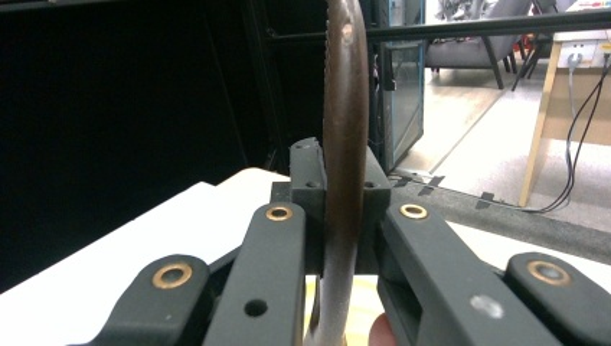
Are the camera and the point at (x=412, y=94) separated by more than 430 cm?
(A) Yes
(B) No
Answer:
(B) No
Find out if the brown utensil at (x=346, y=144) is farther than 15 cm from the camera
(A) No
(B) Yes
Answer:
(A) No
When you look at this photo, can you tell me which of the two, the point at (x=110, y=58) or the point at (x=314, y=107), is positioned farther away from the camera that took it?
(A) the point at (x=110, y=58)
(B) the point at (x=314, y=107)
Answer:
(B) the point at (x=314, y=107)
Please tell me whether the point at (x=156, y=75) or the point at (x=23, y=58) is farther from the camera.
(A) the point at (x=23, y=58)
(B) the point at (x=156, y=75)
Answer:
(B) the point at (x=156, y=75)
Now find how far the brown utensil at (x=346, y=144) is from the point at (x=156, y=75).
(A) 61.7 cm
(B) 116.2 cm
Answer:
(B) 116.2 cm
